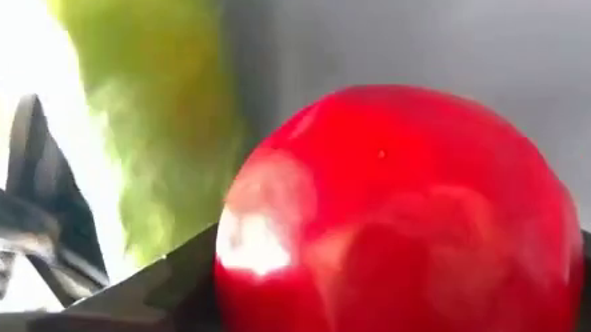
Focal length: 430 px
Between the green cucumber at 147,78 and the red tomato at 398,238, the nearer to the camera turns out to be the red tomato.
The segment joining the green cucumber at 147,78 and the red tomato at 398,238 has a length of 3 inches.
In camera coordinates, point 552,24 has a depth of 4 inches.
Measured from the camera, the farther of point 428,172 and point 576,78 is point 576,78.
Of point 343,176 and point 72,56, the camera is closer to point 343,176.
Point 180,270 is at a depth of 3 inches.
The vector from point 72,56 to point 428,172 has a length of 3 inches.
